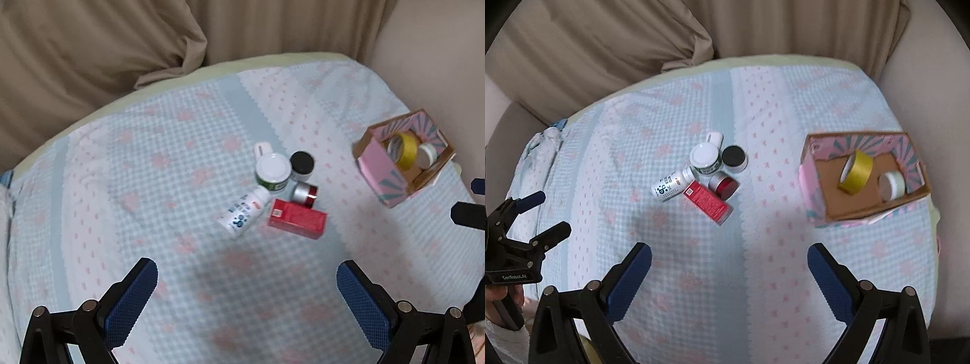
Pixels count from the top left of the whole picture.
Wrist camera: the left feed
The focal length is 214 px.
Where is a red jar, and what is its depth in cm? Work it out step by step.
Location: (305, 194)
Opposite edges: (292, 190), (316, 198)
Size in the image = √((316 − 292)² + (198 − 190)²) = 25 px
Real size ≈ 4.9 cm
Depth = focal length × real size ÷ size in the image = 214 × 4.9 ÷ 25 = 41.9 cm
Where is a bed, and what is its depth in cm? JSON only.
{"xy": [178, 182], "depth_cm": 44.6}
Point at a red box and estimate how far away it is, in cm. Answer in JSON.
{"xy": [297, 218], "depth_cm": 38.1}
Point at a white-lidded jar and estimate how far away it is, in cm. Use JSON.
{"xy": [272, 170], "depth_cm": 41.1}
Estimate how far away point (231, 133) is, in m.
0.51
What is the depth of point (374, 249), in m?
0.39
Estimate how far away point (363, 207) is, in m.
0.43
